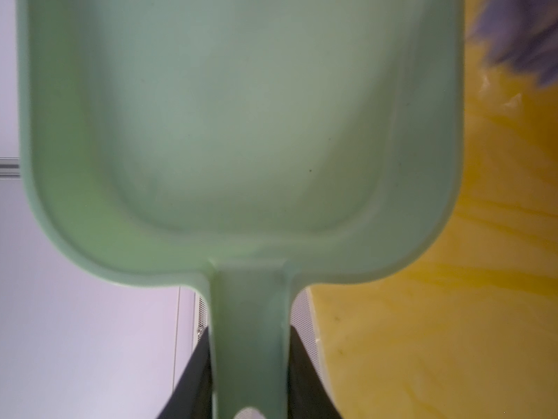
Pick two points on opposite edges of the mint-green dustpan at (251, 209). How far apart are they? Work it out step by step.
Real size ≈ 12.9 cm
Edge pixels: (33, 209), (450, 209)
Size in pixels = 450 - 33 = 417 px
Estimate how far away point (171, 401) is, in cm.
6.3
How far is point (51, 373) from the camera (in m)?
0.441
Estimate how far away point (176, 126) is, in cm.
9.3
